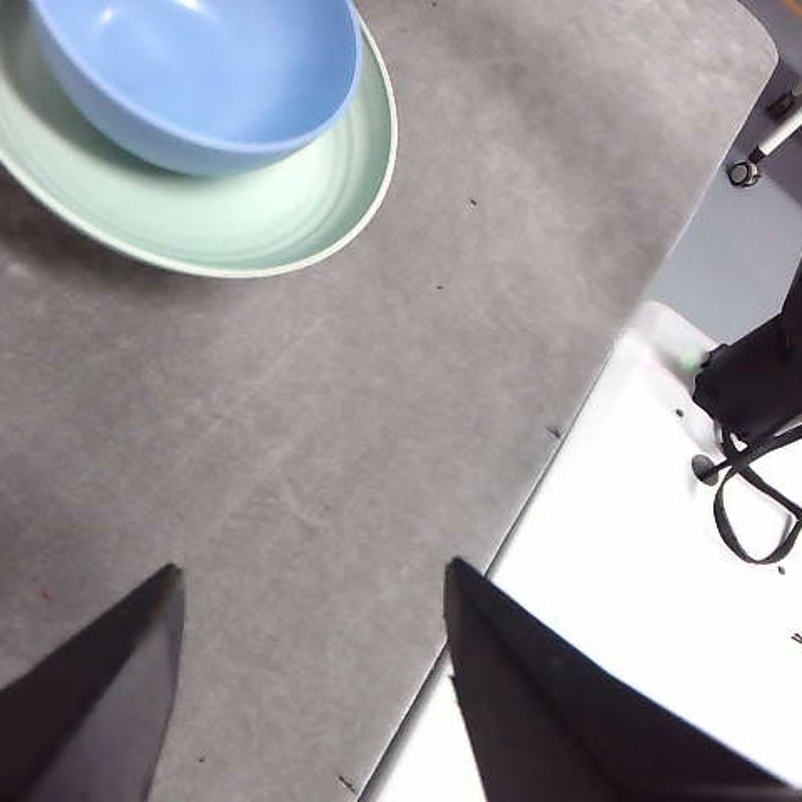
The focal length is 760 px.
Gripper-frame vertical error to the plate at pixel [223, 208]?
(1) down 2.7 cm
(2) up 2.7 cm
(2)
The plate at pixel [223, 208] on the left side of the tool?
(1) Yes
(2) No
(1)
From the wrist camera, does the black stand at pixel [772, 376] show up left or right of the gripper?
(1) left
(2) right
(2)
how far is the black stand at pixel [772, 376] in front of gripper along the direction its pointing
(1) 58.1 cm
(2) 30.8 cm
(2)
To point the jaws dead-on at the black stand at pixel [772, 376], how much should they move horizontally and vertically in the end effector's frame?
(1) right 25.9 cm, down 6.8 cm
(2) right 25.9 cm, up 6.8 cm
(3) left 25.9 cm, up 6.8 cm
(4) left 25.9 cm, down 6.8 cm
(1)
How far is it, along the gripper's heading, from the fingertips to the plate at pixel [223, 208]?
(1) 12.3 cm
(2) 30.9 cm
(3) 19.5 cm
(2)
